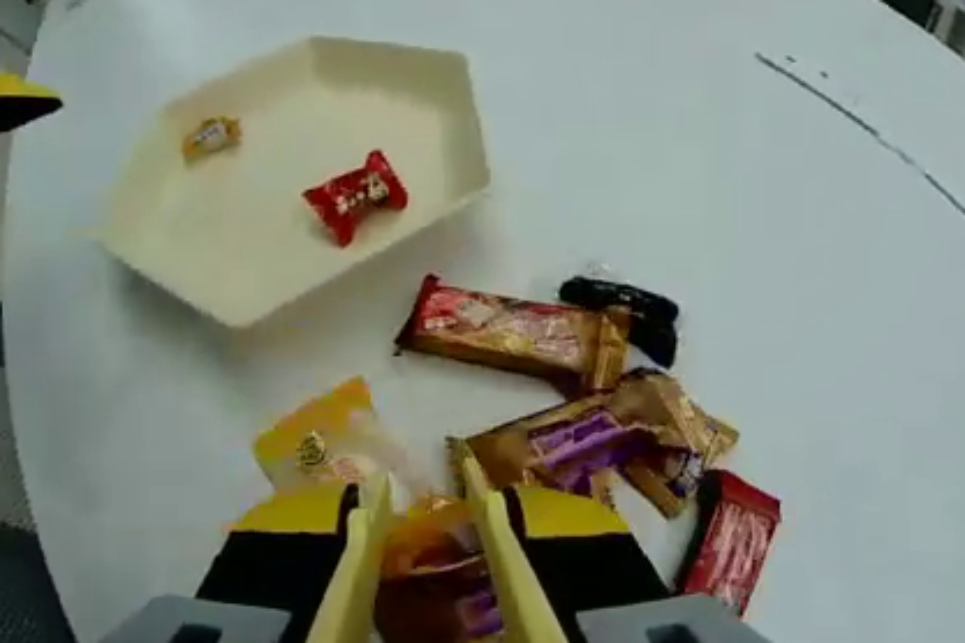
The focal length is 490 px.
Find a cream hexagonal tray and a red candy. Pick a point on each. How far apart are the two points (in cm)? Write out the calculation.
Cream hexagonal tray: at (221, 230), depth ≈ 23.8 cm
Red candy: at (343, 200), depth ≈ 21.8 cm
Gap across the image ≈ 7.1 cm
Depth gap = 23.8 - 21.8 = 2.0 cm
Total distance = √(gap across the image² + depth gap²) = √(7.1² + 2.0²) = 7.4 cm
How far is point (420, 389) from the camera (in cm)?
18.3
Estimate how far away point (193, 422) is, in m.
0.18
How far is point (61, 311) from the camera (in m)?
0.22
